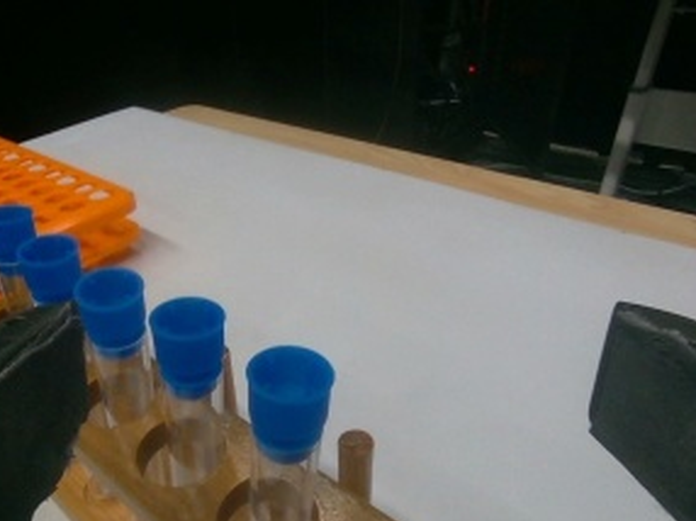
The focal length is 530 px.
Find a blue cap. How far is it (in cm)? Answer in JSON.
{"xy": [290, 373], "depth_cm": 10.5}
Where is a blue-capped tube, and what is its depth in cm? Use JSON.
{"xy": [186, 320], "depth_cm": 11.8}
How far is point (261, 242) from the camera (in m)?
0.393
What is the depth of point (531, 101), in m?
1.676
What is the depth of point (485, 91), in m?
2.013
